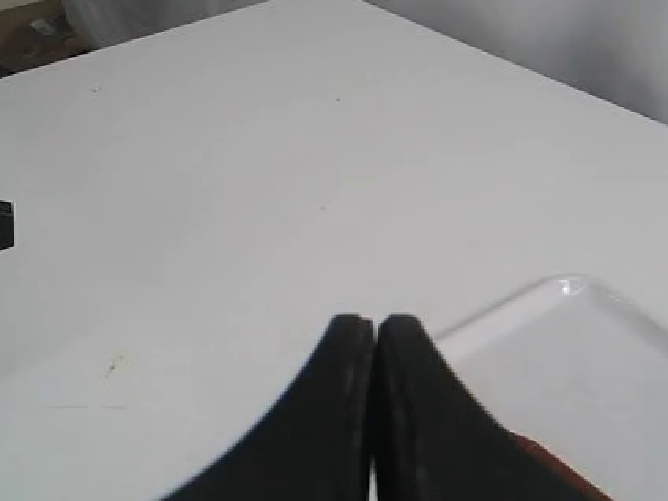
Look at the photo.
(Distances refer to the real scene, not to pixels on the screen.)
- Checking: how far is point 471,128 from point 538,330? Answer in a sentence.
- I'd say 29.8 centimetres.
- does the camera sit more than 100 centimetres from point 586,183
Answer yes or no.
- no
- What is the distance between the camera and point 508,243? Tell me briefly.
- Estimated at 63.1 centimetres.
